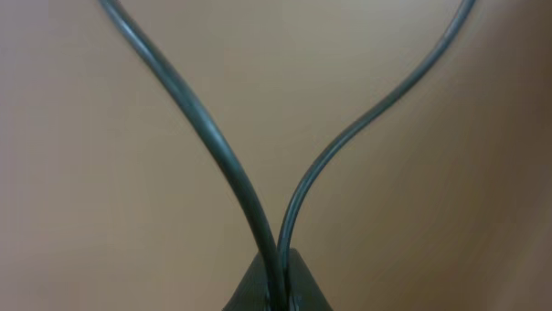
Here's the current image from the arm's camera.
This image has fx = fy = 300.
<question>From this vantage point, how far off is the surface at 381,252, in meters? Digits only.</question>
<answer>0.383</answer>
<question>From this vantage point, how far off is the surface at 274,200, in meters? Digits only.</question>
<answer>0.331</answer>
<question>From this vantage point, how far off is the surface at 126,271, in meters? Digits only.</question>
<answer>0.325</answer>
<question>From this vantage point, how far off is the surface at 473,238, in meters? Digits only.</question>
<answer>0.402</answer>
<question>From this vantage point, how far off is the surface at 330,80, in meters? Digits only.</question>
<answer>0.301</answer>
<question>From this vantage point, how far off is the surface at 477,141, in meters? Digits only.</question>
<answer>0.348</answer>
